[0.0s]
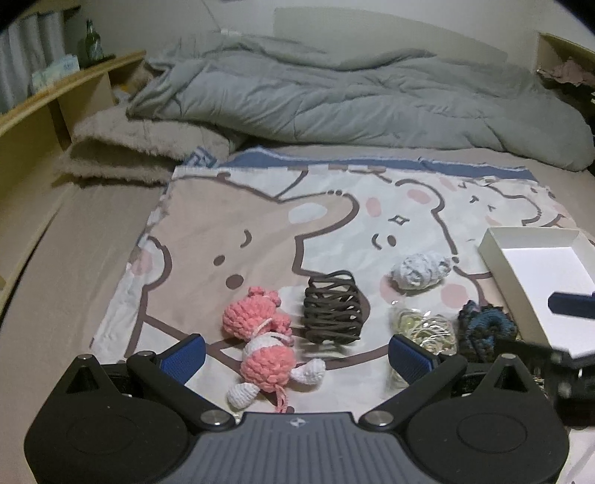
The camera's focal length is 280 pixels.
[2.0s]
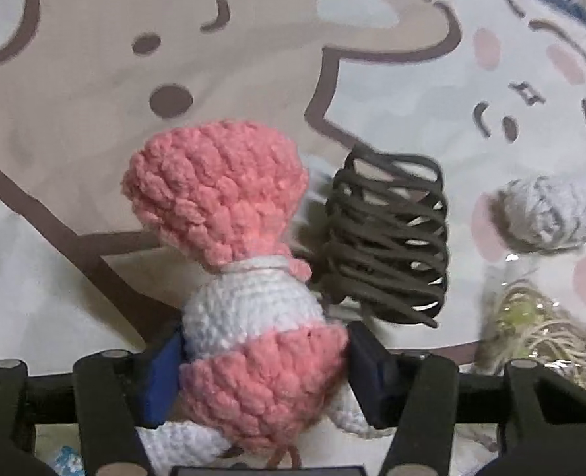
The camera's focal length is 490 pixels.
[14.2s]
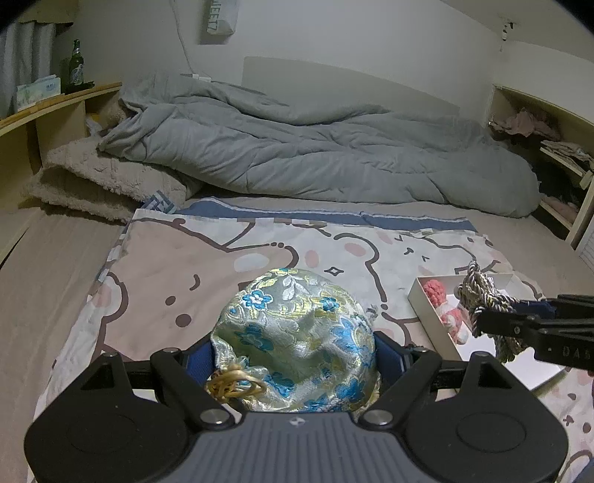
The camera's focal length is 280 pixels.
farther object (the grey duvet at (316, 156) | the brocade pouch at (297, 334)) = grey duvet
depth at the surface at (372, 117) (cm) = 100.3
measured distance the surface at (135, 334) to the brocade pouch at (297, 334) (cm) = 32.9
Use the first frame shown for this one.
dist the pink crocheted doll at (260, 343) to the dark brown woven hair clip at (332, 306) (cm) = 8.7
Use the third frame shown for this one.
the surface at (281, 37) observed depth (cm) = 86.5
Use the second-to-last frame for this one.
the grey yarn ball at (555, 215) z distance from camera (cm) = 26.8
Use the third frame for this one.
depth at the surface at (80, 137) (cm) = 66.4
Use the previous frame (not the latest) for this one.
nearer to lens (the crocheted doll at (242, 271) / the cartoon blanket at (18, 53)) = crocheted doll
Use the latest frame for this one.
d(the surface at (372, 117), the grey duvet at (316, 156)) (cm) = 45.9
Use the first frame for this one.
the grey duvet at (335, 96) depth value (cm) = 62.8
